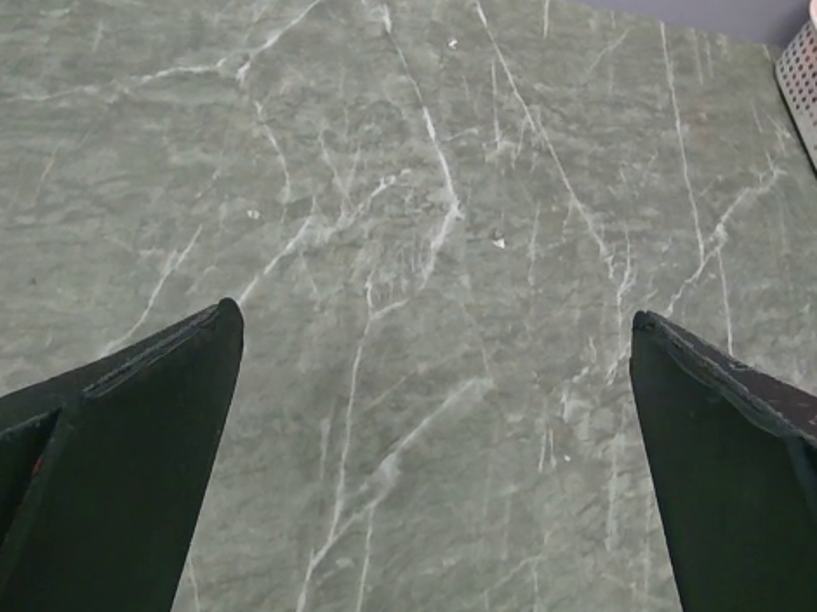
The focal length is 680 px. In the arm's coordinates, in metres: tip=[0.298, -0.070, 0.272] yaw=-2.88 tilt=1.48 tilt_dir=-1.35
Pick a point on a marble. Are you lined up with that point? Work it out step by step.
Marble: pixel (440, 178)
Going straight down, the gripper lands at: (250, 535)
Offset right in the image ~ 0.092 m
Offset up in the image ~ 0.260 m
Image right, in the arm's axes = (cos(yaw), sin(yaw)) = (cos(-2.88), sin(-2.88)) = (-0.966, -0.259)
Image up, in the arm's axes = (-sin(yaw), cos(yaw)) = (0.259, -0.966)
Move = offset right * image right + offset up * image up = 0.092 * (-0.966, -0.259) + 0.260 * (0.259, -0.966) = (-0.022, -0.275) m
New position = tip + move = (0.298, -0.070) + (-0.022, -0.275) = (0.276, -0.345) m
Length of the move = sqrt((-0.022)**2 + (-0.275)**2) = 0.276 m
Lined up (within 0.02 m)? 0.276 >= 0.02, so no
